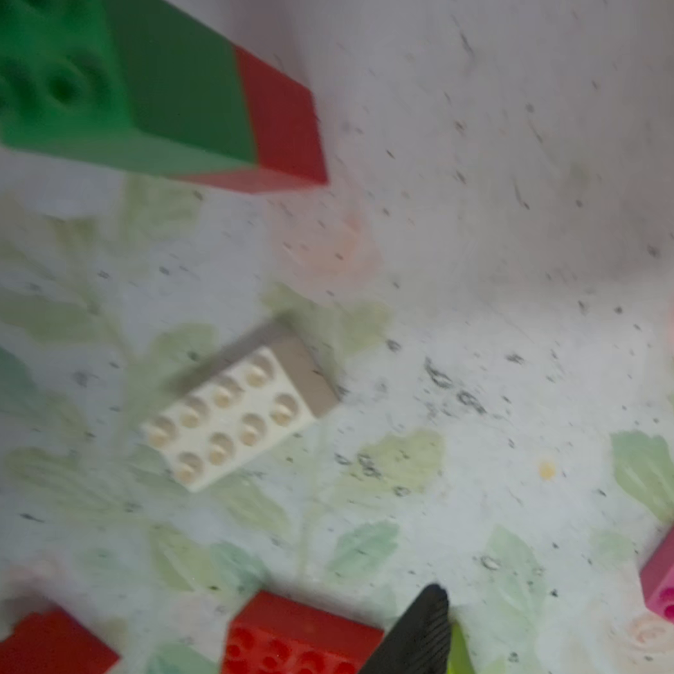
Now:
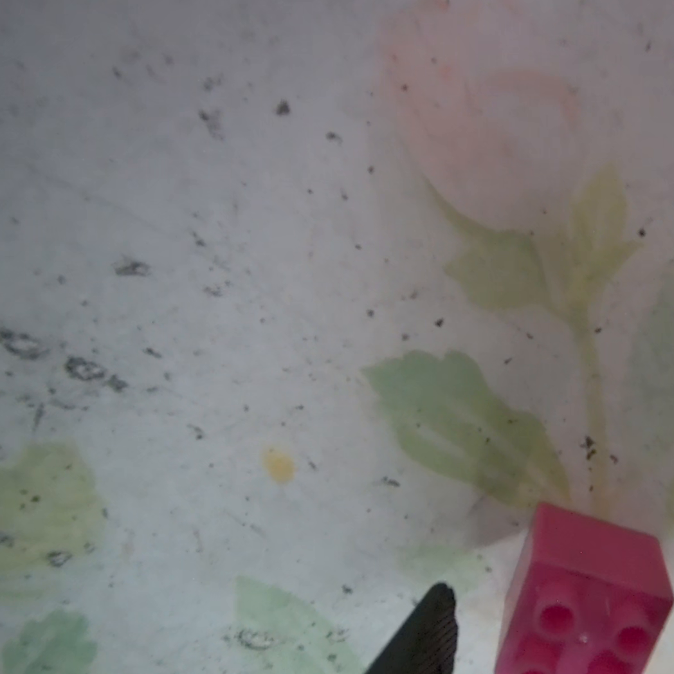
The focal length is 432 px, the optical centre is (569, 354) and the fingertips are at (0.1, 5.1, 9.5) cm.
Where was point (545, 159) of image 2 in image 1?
out of view
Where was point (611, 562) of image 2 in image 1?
out of view
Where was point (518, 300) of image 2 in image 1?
out of view
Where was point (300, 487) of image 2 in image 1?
[552, 483]
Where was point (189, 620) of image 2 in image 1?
[457, 543]
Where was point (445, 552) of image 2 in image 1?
[616, 537]
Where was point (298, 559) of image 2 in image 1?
[534, 522]
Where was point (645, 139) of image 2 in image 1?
out of view
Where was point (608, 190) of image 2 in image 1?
out of view
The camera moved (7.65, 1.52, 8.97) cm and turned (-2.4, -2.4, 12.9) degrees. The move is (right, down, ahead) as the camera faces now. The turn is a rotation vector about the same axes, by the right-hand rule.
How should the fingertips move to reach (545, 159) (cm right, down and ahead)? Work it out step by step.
Same point in image 1: out of view, so can't triangulate
Depth by eye ≈ 8.5 cm
Right of the camera ≈ -0.5 cm
Down from the camera ≈ -3.6 cm
Offset = (right, down, depth) − fingertips = (-0.5, -3.6, 8.5) − (0.1, 5.1, 9.5) = (-0.6, -8.7, -1.0) cm
Between the fingers? no
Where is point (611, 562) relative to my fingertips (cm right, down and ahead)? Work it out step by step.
Same point in image 1: out of view, so can't triangulate
Depth by eye ≈ 9.3 cm
Right of the camera ≈ 0.9 cm
Down from the camera ≈ 4.1 cm
Offset = (right, down, depth) − fingertips = (0.9, 4.1, 9.3) − (0.1, 5.1, 9.5) = (0.8, -1.0, -0.2) cm
Between the fingers? yes
